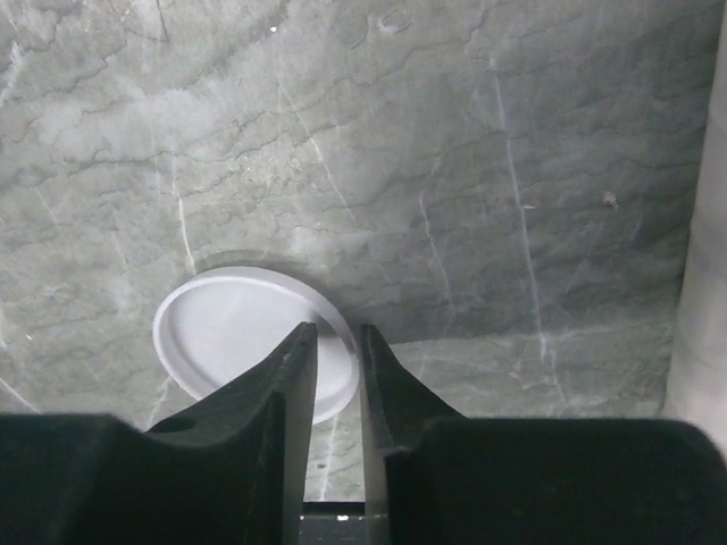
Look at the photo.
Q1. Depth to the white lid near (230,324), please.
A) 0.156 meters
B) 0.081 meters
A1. A) 0.156 meters

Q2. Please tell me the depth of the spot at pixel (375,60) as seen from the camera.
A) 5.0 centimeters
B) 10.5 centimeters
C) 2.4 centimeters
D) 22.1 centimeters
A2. B) 10.5 centimeters

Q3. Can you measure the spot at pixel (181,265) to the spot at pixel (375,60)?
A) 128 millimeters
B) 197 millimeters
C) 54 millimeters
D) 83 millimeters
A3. D) 83 millimeters

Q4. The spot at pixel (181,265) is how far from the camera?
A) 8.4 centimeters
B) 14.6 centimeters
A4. B) 14.6 centimeters

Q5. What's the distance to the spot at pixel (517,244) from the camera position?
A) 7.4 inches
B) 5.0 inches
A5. B) 5.0 inches

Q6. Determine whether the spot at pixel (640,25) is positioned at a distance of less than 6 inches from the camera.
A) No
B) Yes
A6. B) Yes

